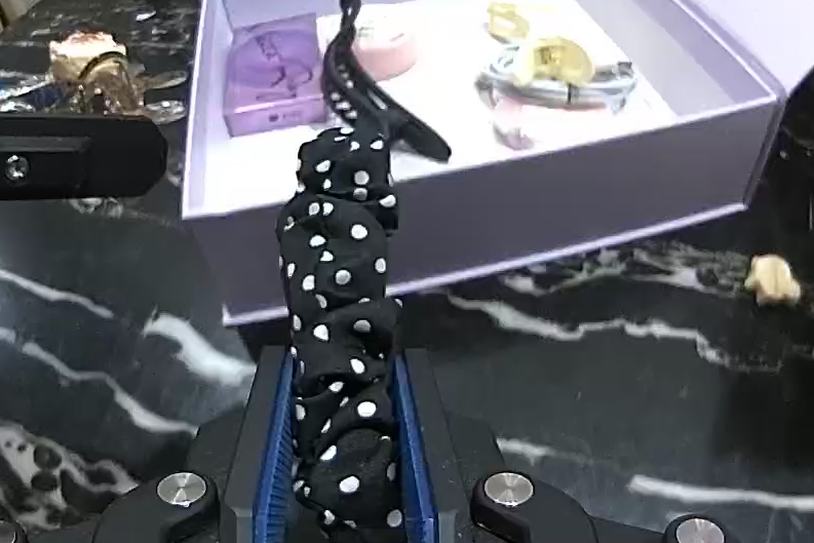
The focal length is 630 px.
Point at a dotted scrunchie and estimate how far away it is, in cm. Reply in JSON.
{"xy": [337, 222], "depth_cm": 12.9}
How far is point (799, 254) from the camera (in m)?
0.214
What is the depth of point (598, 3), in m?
0.333
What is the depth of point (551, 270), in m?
0.233
